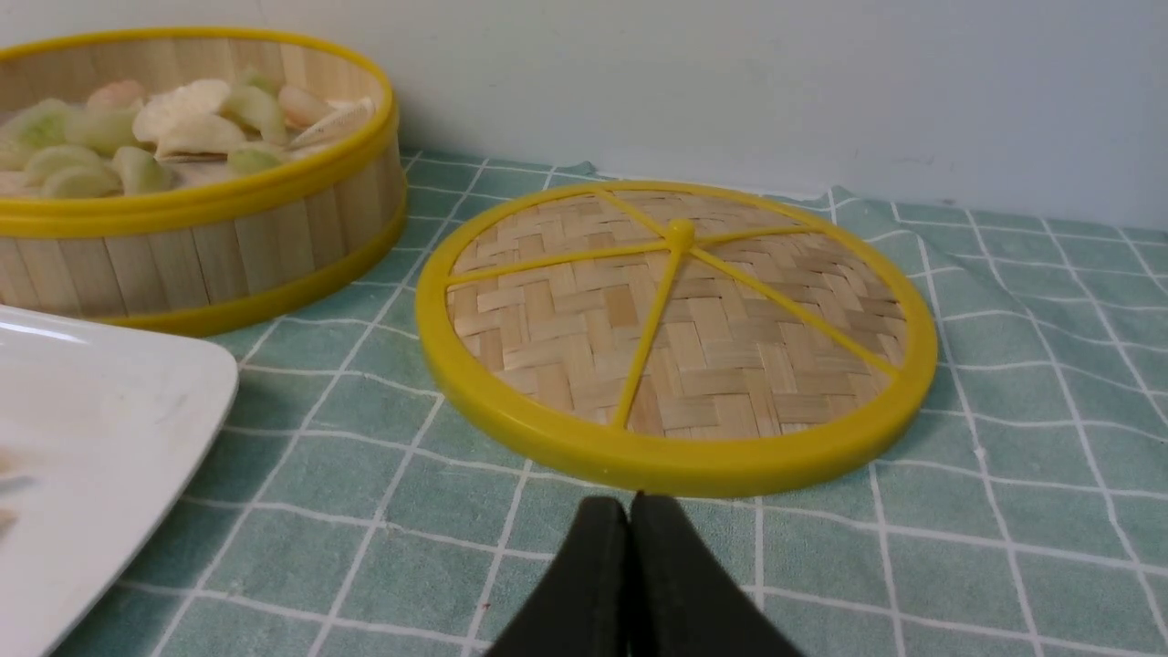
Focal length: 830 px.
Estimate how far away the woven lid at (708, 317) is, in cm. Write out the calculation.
Actual size ≈ 20.8 cm
Opposite edges: (448, 286), (906, 341)
Apparent size = √((906 - 448)² + (341 - 286)²) = 461 px
Depth = focal length × actual size / apparent size = 830 × 20.8 / 461 = 37.4 cm
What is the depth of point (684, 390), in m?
0.33
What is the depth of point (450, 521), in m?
0.29
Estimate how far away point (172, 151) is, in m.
0.43
